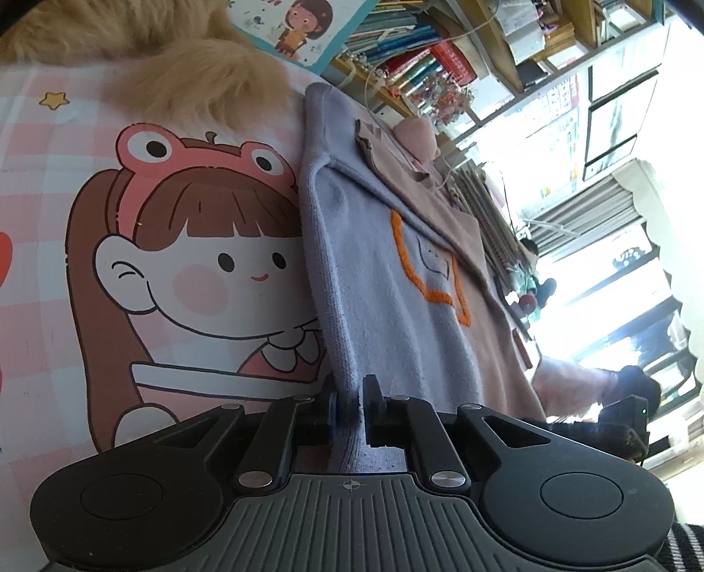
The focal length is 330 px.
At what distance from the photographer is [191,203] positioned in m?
0.15

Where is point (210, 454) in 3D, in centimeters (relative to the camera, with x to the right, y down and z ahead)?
(-3.3, 3.5, 6.5)

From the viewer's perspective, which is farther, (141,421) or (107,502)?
(141,421)

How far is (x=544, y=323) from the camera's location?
335.5 centimetres

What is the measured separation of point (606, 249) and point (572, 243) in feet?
1.49

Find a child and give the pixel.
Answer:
(585, 383)

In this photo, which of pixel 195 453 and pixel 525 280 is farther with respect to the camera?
pixel 525 280

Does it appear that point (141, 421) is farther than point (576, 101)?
No

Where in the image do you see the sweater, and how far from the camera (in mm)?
(387, 282), 231 mm

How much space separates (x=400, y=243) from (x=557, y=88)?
1.51 m

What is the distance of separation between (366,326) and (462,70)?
2.562 ft

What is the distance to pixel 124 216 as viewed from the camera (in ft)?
0.39

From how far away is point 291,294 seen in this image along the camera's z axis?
181mm

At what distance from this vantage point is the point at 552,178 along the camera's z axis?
7.422 feet

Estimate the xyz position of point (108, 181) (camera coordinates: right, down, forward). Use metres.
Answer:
(-0.117, -0.058, 0.117)

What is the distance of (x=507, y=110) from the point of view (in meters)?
0.69

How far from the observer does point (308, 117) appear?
305 mm

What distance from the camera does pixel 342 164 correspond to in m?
0.29

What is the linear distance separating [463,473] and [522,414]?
0.30 m
